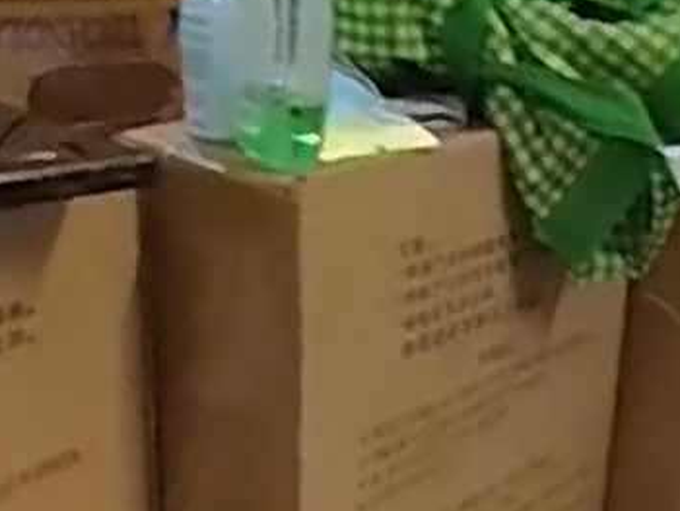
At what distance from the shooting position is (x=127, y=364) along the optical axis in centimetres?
59.0

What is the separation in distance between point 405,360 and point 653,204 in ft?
0.456

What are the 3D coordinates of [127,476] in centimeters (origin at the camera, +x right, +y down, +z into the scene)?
(-9.1, 9.5, 60.2)

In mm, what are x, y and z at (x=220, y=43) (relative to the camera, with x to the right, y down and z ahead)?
(-48, -85, 576)

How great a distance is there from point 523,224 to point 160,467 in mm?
204

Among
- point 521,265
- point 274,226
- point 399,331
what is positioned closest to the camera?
point 274,226

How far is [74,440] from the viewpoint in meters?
0.575

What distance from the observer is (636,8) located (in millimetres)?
639

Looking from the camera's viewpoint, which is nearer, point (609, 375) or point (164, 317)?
point (164, 317)

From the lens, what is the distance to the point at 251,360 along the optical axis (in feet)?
1.868

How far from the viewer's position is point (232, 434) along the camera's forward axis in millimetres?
590

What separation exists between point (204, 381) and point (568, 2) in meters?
0.244

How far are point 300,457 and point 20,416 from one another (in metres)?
0.112

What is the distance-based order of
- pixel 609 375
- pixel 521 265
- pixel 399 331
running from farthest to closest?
pixel 609 375
pixel 521 265
pixel 399 331

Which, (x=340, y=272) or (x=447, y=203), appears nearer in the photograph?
(x=340, y=272)

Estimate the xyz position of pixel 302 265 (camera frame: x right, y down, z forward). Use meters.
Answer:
(-0.015, 0.004, 0.546)

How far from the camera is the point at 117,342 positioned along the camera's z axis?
1.918 ft

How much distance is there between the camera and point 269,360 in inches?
22.16

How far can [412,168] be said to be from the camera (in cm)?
59.6

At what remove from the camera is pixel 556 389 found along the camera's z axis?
73.9cm

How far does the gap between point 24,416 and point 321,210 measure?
140 millimetres

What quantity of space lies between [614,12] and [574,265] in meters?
0.119

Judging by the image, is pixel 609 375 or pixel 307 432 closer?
pixel 307 432
